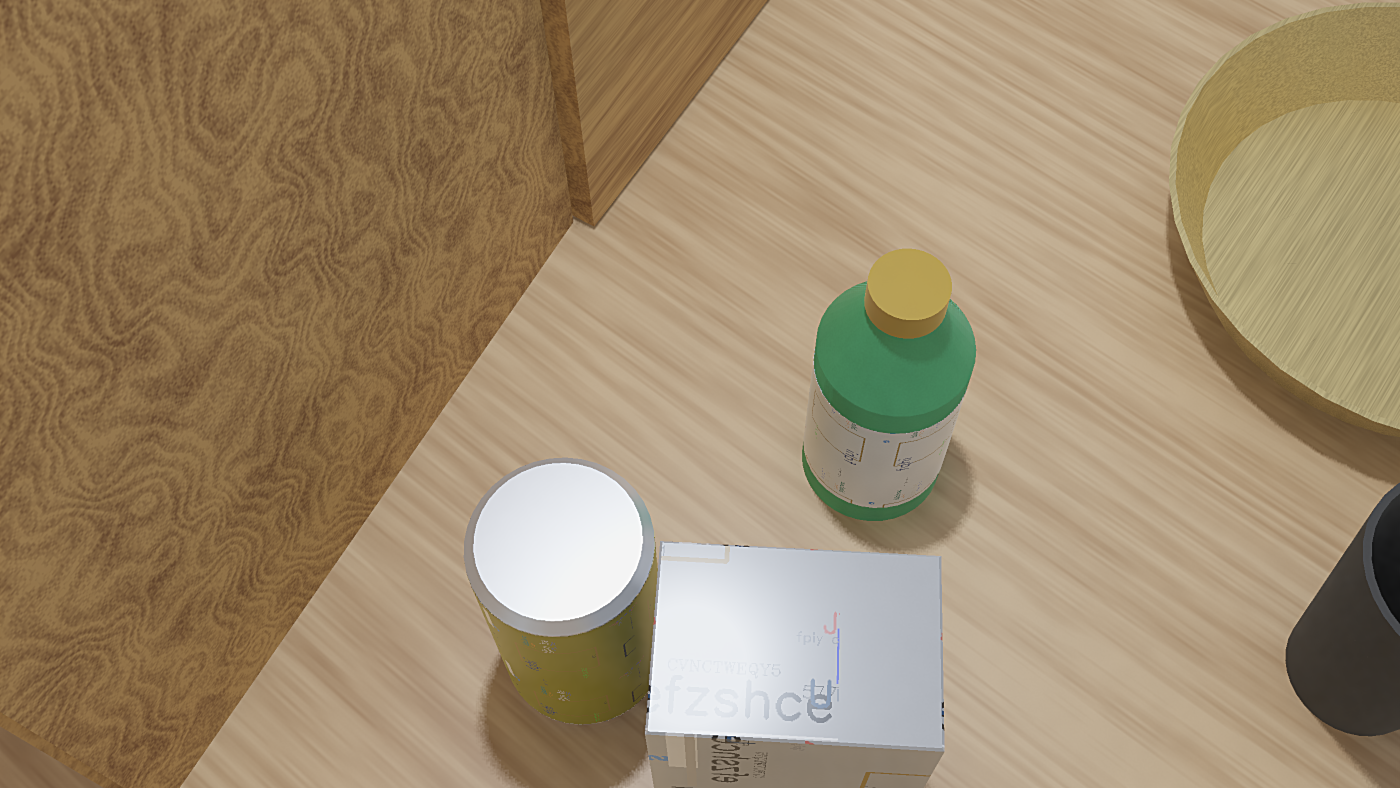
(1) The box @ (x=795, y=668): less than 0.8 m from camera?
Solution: yes
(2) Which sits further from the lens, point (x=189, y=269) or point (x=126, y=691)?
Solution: point (x=126, y=691)
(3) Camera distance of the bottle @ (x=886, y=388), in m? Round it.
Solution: 0.54 m
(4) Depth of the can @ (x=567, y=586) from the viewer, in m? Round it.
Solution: 0.49 m
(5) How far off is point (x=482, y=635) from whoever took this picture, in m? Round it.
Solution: 0.61 m
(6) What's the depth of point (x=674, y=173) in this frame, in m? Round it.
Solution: 0.72 m
